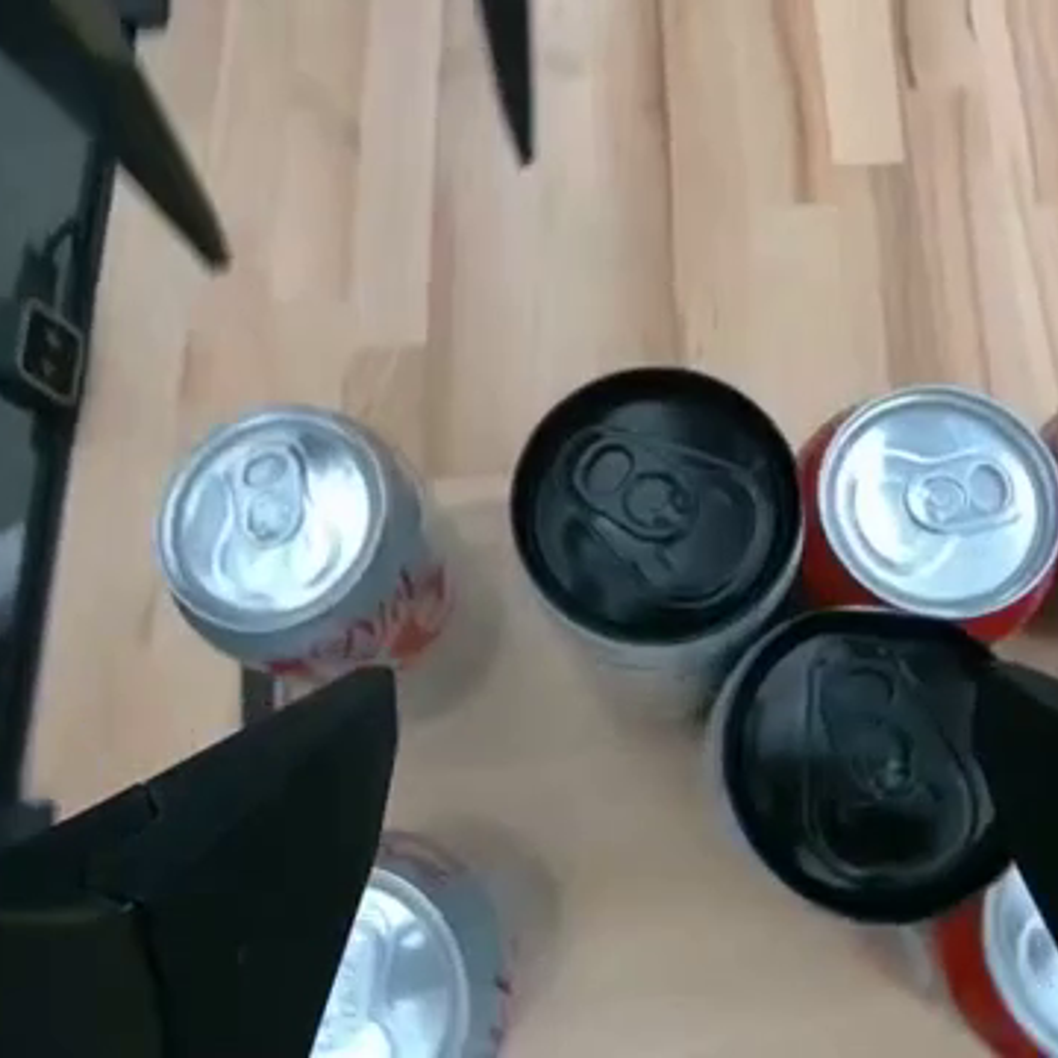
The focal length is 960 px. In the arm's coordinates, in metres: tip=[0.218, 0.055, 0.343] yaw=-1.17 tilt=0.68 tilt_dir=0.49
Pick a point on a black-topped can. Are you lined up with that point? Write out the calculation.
Black-topped can: at (656, 515)
Going straight down, the gripper lands at: (689, 795)
Offset right in the picture ≈ -0.006 m
Offset up in the picture ≈ 0.043 m
Picture right, in the arm's axes = (cos(yaw), sin(yaw)) = (cos(-1.17), sin(-1.17)) = (0.390, -0.921)
Picture up, in the arm's axes = (-sin(yaw), cos(yaw)) = (0.921, 0.390)
Move = offset right × picture right + offset up × picture up = -0.006 × (0.390, -0.921) + 0.043 × (0.921, 0.390) = (0.037, 0.022) m
Goal = tip + move = (0.218, 0.055) + (0.037, 0.022) = (0.255, 0.077) m
Distance to move = √(0.037² + 0.022²) = 0.043 m
Lined up (within 0.02 m)? 0.043 ≥ 0.02, so no
